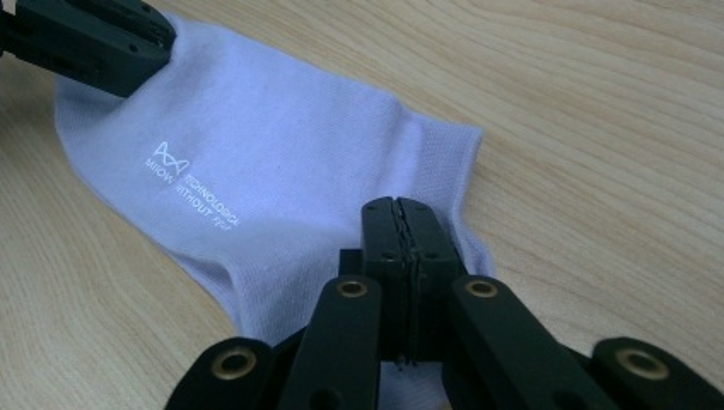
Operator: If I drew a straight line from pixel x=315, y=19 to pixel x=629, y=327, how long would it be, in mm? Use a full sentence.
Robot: Measured point to point, pixel x=315, y=19 and pixel x=629, y=327 are 157 mm apart.
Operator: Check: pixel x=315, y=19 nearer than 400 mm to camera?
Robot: Yes.
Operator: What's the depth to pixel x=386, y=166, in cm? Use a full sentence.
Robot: The distance between the lens and pixel x=386, y=166 is 10.2 cm.
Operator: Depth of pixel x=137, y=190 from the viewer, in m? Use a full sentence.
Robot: Pixel x=137, y=190 is at a depth of 0.121 m.
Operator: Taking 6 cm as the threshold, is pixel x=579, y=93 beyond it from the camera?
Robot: Yes.
